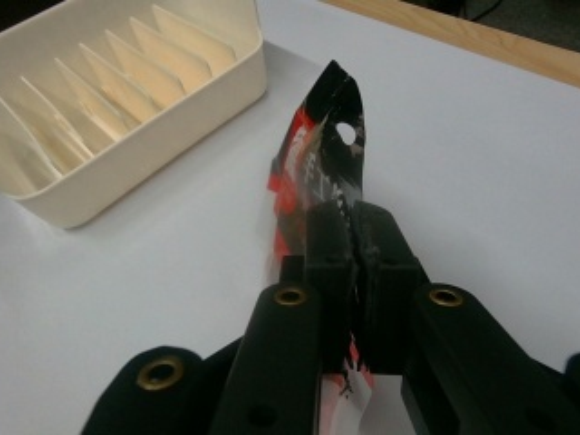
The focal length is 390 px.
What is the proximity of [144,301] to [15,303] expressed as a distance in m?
0.095

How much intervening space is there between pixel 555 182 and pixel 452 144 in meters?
0.074

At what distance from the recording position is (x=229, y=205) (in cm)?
29.3

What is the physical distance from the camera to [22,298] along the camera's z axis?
0.275 metres

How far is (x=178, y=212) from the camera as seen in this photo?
0.297 m

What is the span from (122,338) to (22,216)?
0.509 ft

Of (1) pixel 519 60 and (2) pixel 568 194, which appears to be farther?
(1) pixel 519 60

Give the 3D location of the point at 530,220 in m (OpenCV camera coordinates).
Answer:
(0.153, 0.002, 0.244)

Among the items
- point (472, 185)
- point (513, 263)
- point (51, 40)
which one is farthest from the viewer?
point (51, 40)

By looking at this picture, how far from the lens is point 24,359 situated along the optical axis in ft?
0.814

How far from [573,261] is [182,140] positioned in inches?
11.18

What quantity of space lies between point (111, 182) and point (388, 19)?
1.125ft

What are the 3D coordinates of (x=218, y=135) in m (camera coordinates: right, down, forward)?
(-0.061, -0.071, 0.341)

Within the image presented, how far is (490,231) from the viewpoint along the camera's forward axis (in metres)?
0.244

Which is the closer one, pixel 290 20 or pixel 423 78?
pixel 423 78

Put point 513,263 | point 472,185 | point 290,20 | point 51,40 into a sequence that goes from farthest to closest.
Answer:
1. point 290,20
2. point 51,40
3. point 472,185
4. point 513,263

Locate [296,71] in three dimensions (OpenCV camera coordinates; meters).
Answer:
(0.006, -0.140, 0.377)

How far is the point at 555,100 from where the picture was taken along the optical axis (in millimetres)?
300

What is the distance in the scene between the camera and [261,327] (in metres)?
0.065

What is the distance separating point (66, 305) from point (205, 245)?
0.099m

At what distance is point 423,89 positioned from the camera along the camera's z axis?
1.093 ft

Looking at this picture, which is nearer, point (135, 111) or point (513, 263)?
point (513, 263)

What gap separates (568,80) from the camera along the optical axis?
330mm
